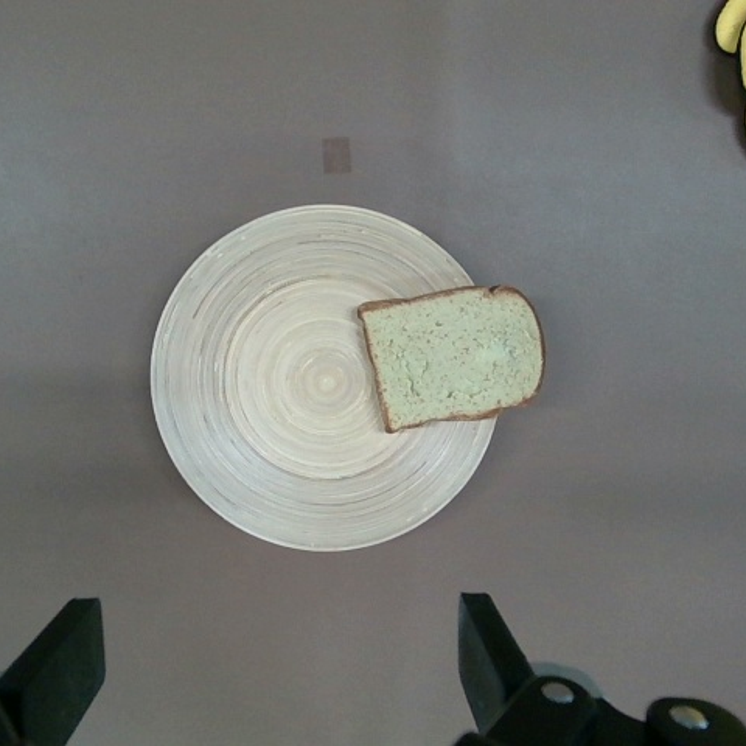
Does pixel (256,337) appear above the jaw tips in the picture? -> Yes
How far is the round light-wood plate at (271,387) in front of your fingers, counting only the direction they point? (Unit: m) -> 0.38 m
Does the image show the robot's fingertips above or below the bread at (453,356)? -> Below
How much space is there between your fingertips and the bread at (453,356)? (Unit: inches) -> 14 in
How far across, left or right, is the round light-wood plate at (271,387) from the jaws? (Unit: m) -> Left by 0.04 m
